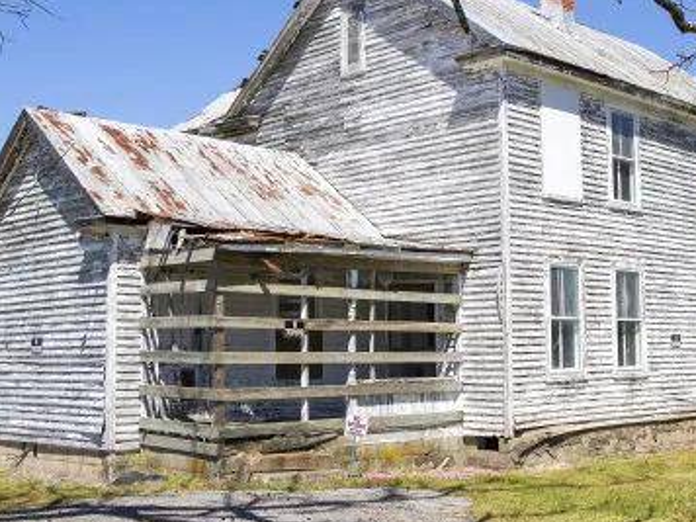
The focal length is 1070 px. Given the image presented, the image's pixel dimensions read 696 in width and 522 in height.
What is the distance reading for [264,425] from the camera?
1534 centimetres

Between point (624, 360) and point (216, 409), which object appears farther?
point (624, 360)

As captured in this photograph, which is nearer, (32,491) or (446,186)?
(32,491)

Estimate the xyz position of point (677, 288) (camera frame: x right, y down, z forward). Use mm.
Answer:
(6688, 561, 21285)

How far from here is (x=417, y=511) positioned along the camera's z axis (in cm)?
1238

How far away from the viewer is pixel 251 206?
18.0 metres

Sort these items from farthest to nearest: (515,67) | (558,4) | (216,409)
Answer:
(558,4) > (515,67) > (216,409)

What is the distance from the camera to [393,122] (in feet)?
64.3

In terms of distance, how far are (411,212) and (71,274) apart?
19.2 ft

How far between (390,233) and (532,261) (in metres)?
2.79

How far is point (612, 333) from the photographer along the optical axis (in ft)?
63.9

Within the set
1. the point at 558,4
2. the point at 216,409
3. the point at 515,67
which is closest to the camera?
the point at 216,409

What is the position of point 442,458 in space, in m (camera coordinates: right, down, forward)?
(1.54, 3.20, 17.32)

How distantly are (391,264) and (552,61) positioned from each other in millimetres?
4525

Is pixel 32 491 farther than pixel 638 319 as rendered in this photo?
No

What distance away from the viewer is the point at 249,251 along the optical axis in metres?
15.0

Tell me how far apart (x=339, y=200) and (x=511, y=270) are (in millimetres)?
4093

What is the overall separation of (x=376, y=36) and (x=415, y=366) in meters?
6.21

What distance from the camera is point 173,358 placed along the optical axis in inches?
619

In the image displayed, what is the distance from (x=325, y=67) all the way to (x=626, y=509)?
11.7m

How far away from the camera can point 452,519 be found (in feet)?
38.8

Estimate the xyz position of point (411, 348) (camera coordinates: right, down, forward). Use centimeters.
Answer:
(116, 160, 1949)

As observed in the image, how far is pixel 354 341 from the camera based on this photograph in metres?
16.6
